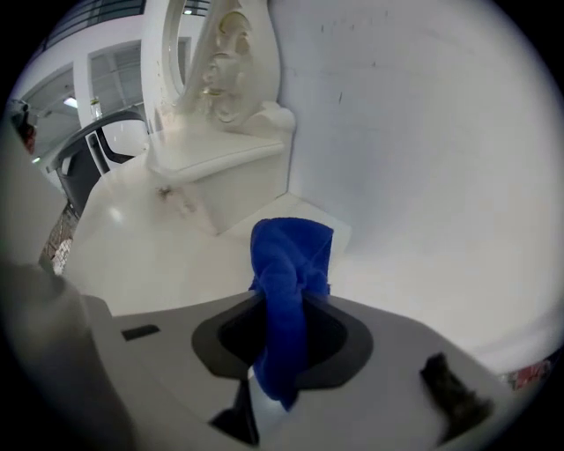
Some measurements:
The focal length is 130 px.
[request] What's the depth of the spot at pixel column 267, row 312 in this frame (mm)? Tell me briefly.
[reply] Close to 85 mm.
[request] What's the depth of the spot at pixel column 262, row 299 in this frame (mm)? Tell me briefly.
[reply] Close to 84 mm.
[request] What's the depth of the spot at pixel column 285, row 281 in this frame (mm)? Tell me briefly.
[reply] Close to 94 mm.
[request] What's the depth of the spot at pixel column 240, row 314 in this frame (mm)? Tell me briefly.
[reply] Close to 64 mm.
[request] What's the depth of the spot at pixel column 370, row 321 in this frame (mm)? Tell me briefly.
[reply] Close to 52 mm.
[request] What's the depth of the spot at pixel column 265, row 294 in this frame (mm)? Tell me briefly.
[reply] Close to 92 mm.
